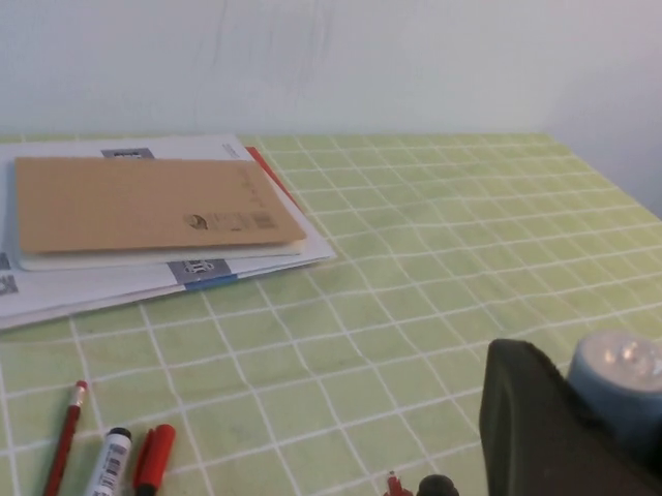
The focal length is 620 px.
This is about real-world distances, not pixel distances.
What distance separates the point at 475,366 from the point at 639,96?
689 millimetres

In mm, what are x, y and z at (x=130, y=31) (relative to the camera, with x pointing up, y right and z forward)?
(213, -183, 597)

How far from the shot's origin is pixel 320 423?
1.344 feet

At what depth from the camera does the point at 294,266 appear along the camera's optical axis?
1.692 ft

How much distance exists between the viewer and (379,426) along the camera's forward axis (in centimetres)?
42.0

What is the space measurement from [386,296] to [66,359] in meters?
0.257

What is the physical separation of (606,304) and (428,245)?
7.04 inches

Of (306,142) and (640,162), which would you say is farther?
(640,162)

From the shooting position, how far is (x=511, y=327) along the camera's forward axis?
544 millimetres

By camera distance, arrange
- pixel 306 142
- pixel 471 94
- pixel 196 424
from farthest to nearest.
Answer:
pixel 471 94
pixel 306 142
pixel 196 424

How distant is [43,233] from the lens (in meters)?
0.444

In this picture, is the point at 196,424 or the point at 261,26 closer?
the point at 196,424

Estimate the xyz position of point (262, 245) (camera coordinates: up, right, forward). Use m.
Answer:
(0.009, -0.051, 0.503)

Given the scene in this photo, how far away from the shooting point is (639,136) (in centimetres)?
103.6

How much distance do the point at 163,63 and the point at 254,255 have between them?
0.255 m

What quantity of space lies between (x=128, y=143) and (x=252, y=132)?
0.163 m

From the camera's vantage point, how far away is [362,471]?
389 millimetres

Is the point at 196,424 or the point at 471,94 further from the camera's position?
the point at 471,94

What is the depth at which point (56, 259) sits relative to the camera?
43.6 centimetres

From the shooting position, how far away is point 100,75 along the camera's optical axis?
0.610 m

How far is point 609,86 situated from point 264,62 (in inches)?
21.51

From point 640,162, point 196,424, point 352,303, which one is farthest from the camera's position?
point 640,162

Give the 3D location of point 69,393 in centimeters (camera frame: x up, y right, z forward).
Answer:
(-8.3, -15.4, 38.2)
